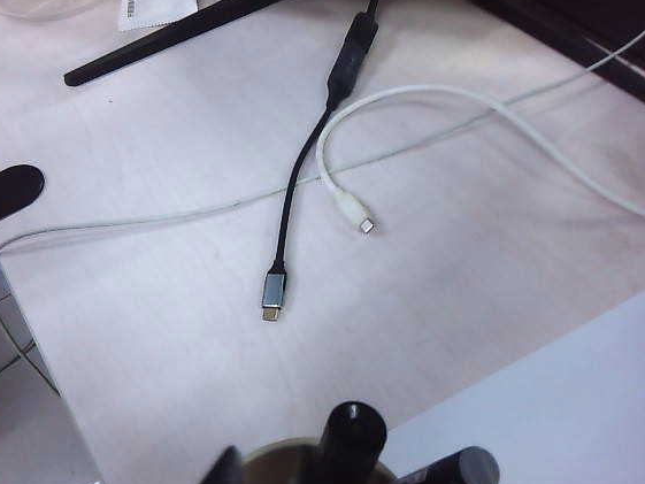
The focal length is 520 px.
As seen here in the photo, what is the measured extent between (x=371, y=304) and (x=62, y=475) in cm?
93.7

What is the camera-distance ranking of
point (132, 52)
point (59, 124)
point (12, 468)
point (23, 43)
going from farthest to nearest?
point (12, 468) > point (23, 43) > point (132, 52) > point (59, 124)

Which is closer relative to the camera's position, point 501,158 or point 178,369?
point 178,369

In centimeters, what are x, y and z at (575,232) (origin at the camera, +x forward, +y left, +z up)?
(31.4, -15.1, 0.5)

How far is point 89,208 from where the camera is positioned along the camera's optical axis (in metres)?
0.346

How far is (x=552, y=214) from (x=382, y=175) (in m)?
0.108

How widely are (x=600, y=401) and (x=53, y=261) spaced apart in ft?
1.038

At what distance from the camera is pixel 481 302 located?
291 millimetres

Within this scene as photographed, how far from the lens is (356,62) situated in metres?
0.396

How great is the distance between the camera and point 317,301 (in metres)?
0.297

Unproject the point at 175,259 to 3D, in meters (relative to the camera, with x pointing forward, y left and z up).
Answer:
(0.319, 0.090, -0.011)

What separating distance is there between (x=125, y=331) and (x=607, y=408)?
9.99 inches

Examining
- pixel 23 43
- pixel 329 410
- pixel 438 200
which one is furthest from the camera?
pixel 23 43

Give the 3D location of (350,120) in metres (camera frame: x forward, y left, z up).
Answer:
(0.380, -0.020, 0.088)

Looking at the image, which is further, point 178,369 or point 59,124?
point 59,124

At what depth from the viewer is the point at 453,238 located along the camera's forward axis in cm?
31.6

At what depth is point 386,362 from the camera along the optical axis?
27.4cm

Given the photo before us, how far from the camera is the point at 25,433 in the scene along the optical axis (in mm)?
1017

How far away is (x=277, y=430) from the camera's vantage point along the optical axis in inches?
10.13

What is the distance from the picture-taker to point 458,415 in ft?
0.843

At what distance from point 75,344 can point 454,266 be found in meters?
0.219

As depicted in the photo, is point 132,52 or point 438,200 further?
point 132,52

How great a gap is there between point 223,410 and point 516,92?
11.83 inches
